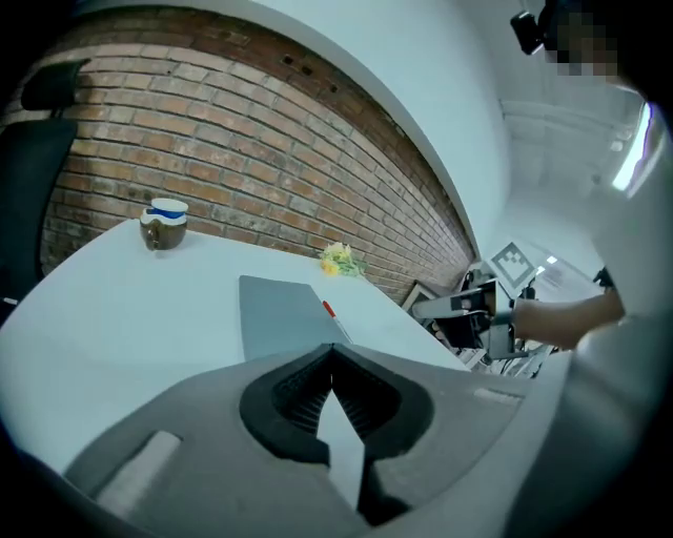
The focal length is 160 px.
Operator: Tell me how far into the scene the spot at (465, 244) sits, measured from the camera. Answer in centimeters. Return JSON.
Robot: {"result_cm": 164.9}
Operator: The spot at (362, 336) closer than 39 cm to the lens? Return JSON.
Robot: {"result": true}
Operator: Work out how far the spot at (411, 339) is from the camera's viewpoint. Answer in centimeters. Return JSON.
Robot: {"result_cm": 33.8}
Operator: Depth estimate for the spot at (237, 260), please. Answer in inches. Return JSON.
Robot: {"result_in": 13.3}
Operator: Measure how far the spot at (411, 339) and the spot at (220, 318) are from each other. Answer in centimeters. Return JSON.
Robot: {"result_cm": 38.8}
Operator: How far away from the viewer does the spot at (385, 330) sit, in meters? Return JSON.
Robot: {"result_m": 0.334}
